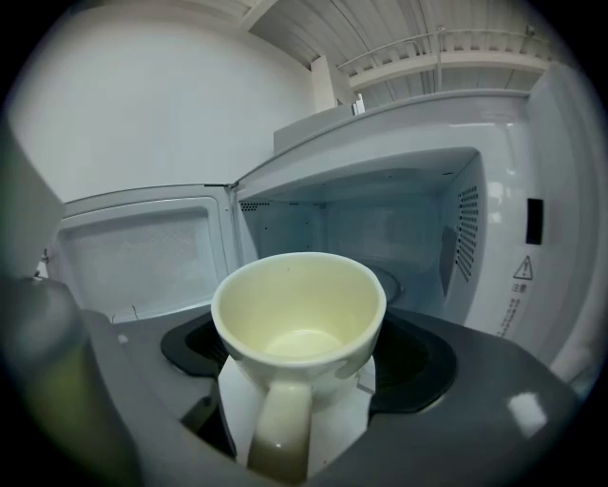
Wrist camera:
nearest to cam (the point at (269, 172)|the microwave at (380, 227)) ... The point at (269, 172)
the point at (357, 211) depth value ... 13.6 inches
camera depth of the point at (355, 240) ... 14.1 inches
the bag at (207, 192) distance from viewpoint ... Bag not visible
